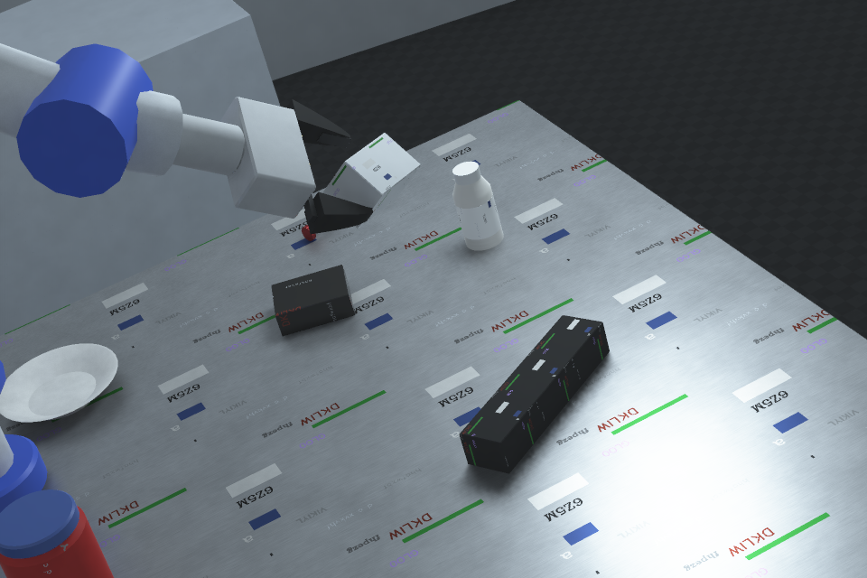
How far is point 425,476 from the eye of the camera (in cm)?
172.8

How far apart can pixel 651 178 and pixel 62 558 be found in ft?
7.987

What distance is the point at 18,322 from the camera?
3401 millimetres

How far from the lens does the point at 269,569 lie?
5.478 ft

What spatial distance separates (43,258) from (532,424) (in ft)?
6.085

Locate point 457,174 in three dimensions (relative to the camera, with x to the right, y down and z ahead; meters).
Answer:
(0.027, -0.128, 2.004)

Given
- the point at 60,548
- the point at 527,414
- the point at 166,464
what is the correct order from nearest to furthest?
the point at 60,548 → the point at 527,414 → the point at 166,464

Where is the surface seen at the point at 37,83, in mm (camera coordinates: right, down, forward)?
(-321, -167, 1455)

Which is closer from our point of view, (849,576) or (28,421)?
(849,576)

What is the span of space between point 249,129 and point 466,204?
508 millimetres

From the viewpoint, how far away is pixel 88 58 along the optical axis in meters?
1.472

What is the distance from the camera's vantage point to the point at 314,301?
1.986 meters

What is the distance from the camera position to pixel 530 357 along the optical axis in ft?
5.843

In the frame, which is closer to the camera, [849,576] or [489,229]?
[849,576]

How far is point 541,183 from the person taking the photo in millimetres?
2136

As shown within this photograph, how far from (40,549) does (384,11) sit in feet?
10.742

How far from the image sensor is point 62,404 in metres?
1.985
